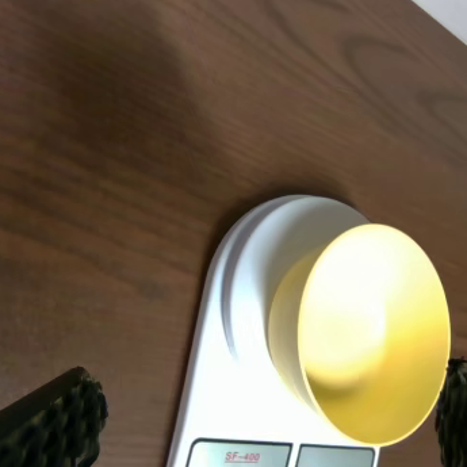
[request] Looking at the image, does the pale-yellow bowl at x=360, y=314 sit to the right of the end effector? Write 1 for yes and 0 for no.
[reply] 1
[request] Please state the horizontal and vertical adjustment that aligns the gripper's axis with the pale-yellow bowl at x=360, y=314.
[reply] It's 0.057 metres right and 0.100 metres down.
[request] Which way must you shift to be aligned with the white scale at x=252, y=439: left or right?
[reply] Left, no doubt.
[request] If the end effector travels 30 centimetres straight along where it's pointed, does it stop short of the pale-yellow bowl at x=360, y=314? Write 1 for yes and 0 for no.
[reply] 0
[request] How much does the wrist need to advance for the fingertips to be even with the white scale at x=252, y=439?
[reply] Approximately 0.108 metres.
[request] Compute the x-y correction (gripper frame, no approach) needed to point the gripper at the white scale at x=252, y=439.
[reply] Shift 0.013 metres left and 0.143 metres down.
